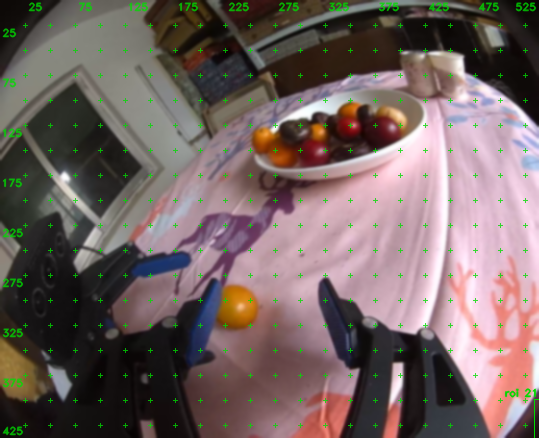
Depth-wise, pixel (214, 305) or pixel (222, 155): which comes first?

pixel (214, 305)

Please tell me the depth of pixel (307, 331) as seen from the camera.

13.1cm

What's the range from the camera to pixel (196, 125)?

143.7cm

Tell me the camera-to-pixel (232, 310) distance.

14.5cm

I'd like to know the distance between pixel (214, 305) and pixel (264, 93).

135.2cm

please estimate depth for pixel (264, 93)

111.1cm

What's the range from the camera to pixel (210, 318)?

9.5cm

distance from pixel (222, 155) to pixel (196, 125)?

124.9cm

